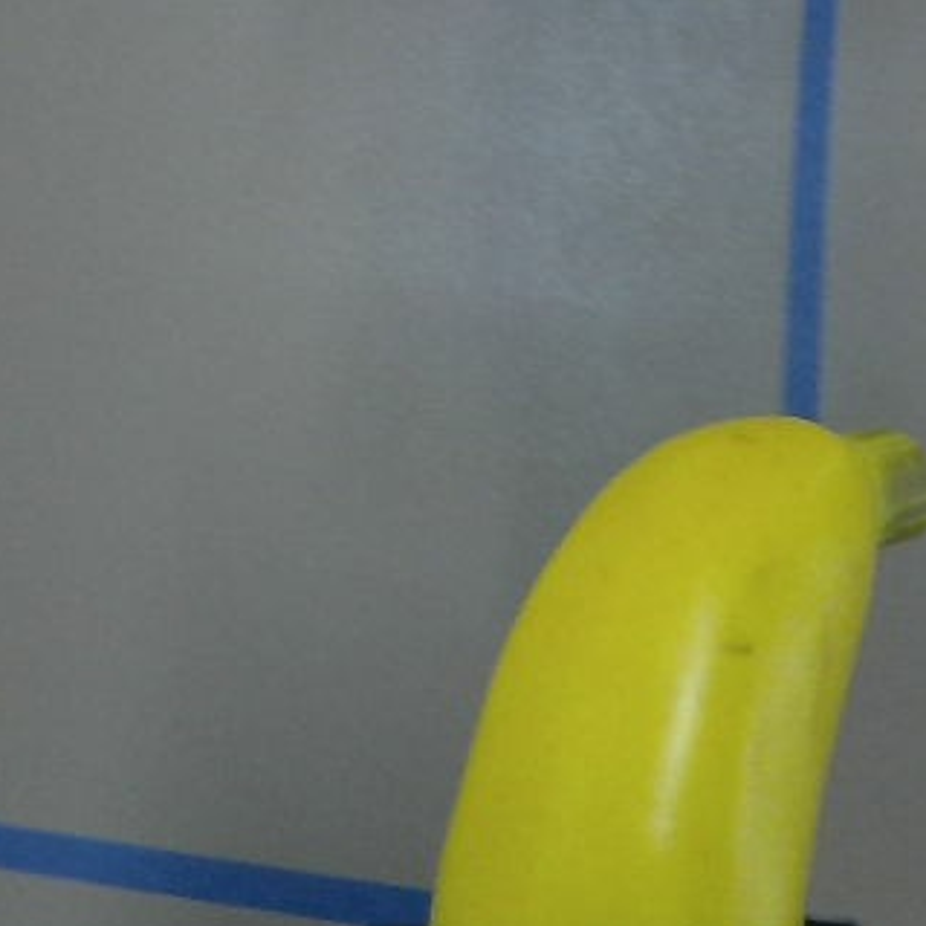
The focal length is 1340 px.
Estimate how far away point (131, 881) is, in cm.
33.6
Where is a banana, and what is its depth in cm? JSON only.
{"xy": [638, 814], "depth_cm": 12.8}
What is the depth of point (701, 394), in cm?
36.7
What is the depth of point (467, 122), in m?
0.399
